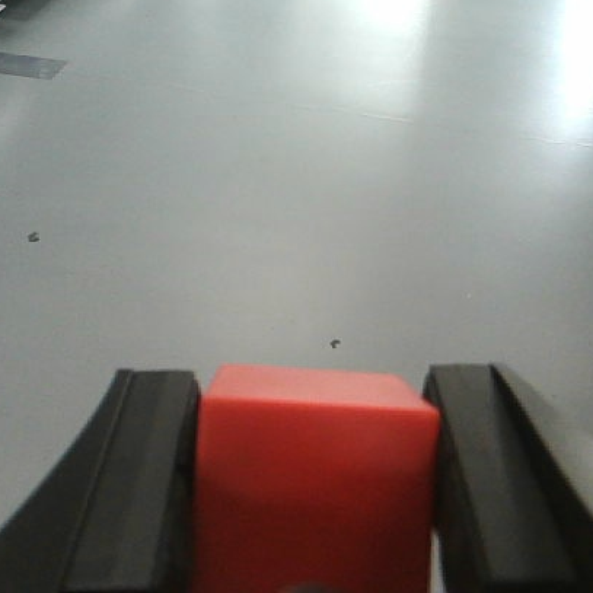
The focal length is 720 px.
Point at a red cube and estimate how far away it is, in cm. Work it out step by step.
Position in the image: (316, 458)
Endpoints: (195, 477), (431, 489)
Apparent size = sqrt((431 - 195)**2 + (489 - 477)**2) = 236 px
Real size ~ 3.4 cm
Depth = focal length * real size / apparent size = 720 * 3.4 / 236 = 10.4 cm
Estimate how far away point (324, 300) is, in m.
1.557
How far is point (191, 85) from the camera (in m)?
2.287
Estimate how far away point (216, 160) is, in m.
1.960
